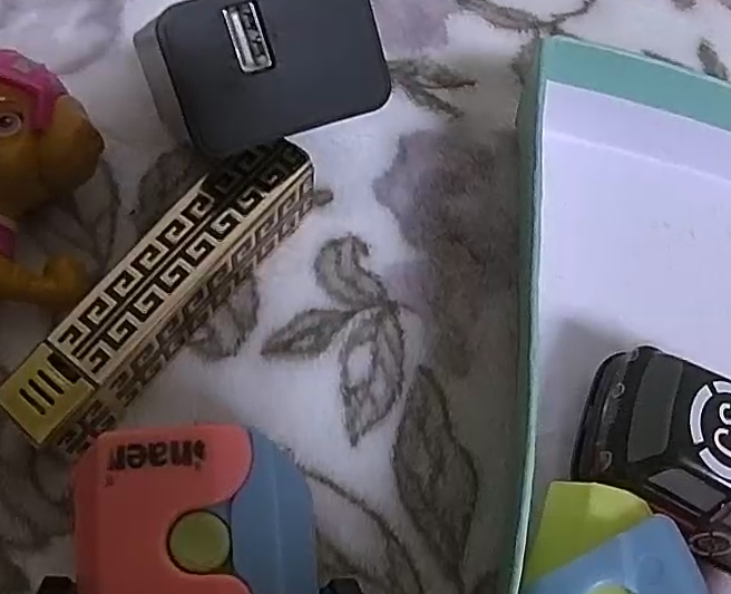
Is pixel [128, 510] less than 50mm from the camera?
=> no
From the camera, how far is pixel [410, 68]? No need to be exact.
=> 174mm or so.
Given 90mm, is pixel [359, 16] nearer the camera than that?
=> no
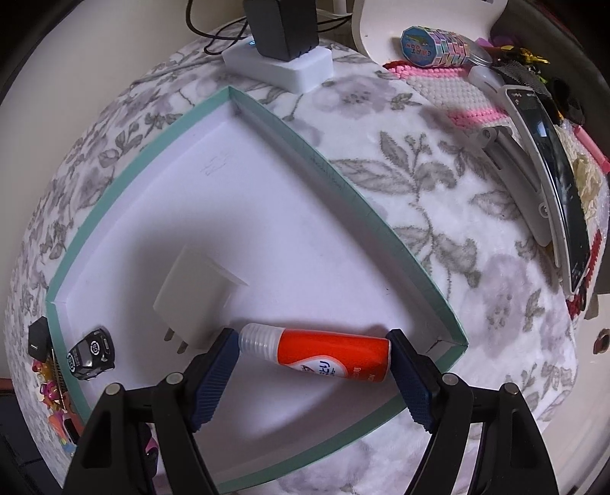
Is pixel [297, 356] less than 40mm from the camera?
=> no
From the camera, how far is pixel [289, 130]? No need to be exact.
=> 115mm or so.
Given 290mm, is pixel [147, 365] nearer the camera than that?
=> yes
